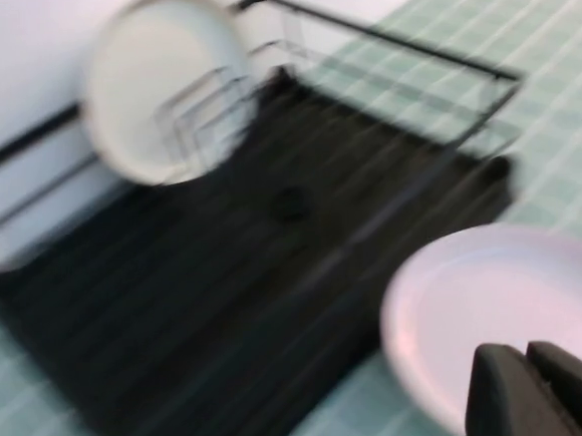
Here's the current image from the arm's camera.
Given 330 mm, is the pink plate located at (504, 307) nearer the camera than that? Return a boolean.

false

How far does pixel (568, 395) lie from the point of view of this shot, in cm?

Maybe 9.4 cm.

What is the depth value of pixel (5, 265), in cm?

Estimated at 57.1 cm.

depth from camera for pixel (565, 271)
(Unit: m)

Around 0.456 m.

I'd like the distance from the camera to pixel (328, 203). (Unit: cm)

57.1 cm or so.

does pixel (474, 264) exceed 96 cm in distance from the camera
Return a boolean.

false

